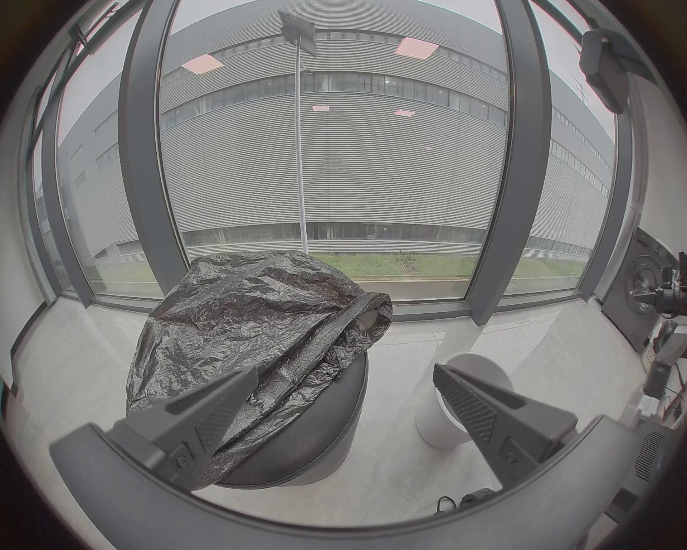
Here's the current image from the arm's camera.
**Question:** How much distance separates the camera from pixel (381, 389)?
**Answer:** 56.8 cm

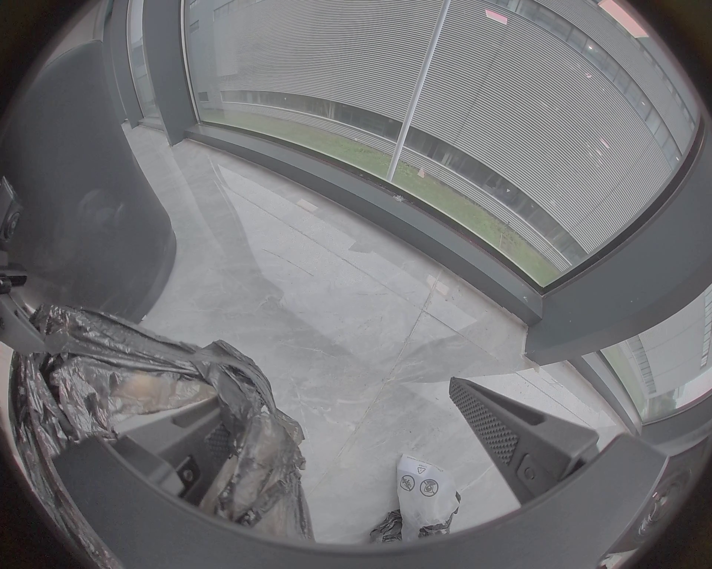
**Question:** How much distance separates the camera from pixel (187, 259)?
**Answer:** 28.4 cm

